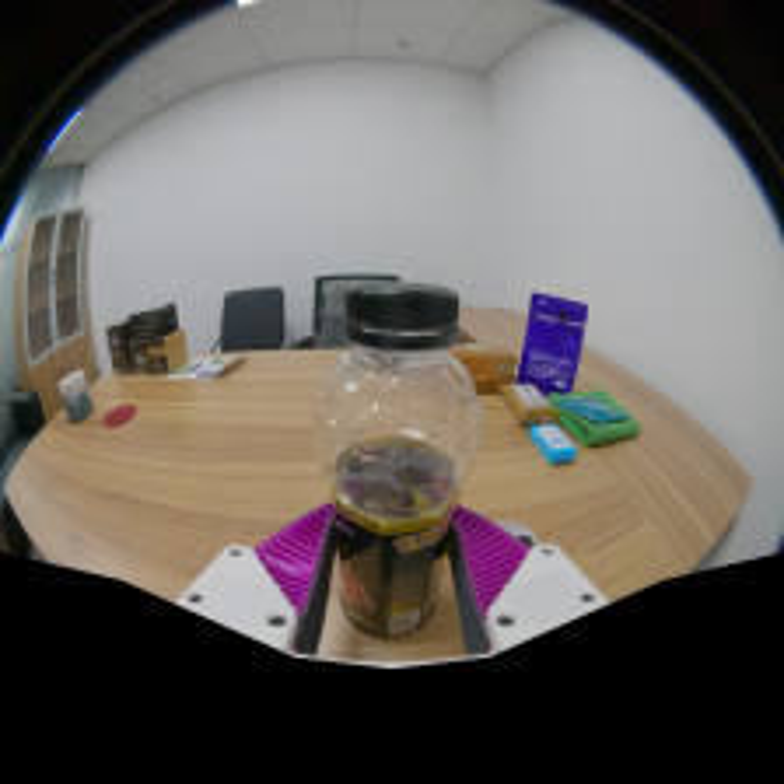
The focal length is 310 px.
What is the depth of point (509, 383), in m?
0.571
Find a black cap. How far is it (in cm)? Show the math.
Location: (407, 316)
Opposite edges: (402, 285), (402, 348)
Apparent span = 348 - 285 = 63 px
Physical span ≈ 1.9 cm
Depth = focal length × physical span / apparent span = 310 × 1.9 / 63 = 9.3 cm
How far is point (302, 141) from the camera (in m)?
1.326
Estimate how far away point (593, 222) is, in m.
0.851
